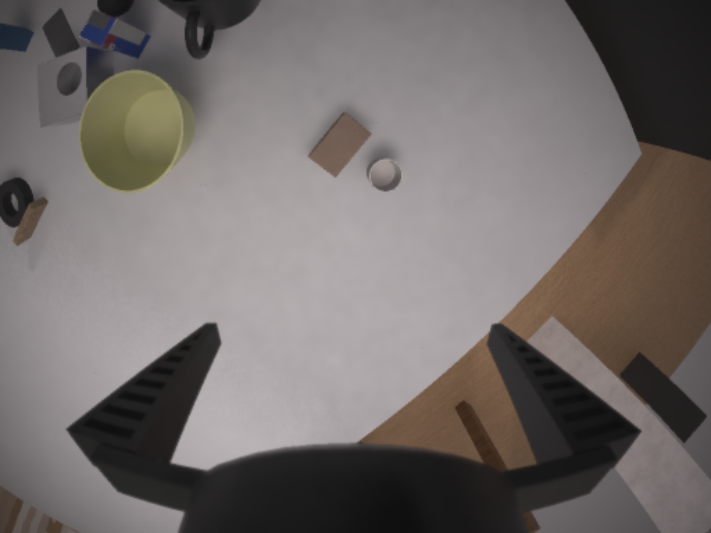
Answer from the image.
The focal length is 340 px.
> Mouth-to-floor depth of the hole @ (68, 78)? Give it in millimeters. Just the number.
26
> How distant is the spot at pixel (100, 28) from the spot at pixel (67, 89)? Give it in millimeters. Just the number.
84
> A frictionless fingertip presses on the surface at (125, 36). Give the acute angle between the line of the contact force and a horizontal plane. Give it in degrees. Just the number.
0
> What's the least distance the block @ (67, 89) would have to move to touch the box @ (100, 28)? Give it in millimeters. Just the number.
6
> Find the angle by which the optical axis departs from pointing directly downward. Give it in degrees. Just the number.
27
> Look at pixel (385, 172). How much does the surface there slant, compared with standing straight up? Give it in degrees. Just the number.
89
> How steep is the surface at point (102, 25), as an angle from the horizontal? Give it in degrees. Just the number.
1
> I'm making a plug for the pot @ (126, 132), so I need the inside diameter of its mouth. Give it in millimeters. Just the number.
99
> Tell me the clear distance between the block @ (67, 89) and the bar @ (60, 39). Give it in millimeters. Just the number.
11
